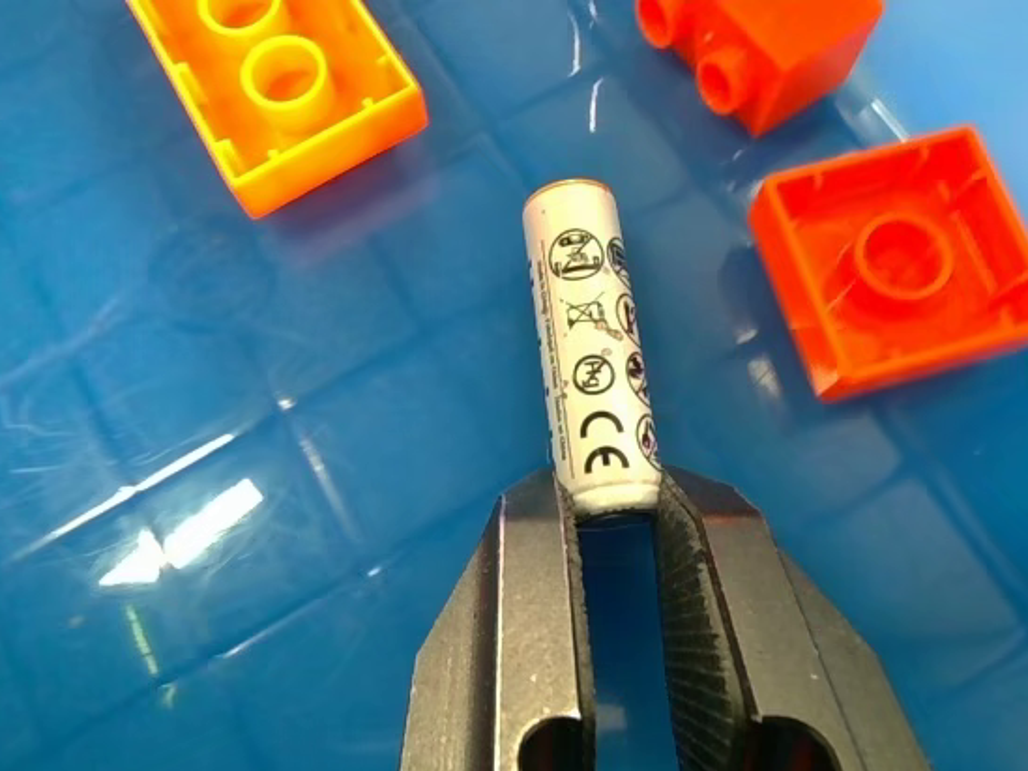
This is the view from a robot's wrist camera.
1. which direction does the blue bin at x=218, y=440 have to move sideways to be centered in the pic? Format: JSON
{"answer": "right"}
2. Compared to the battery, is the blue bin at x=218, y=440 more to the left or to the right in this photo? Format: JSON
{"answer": "left"}
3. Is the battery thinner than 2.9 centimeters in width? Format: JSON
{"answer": true}
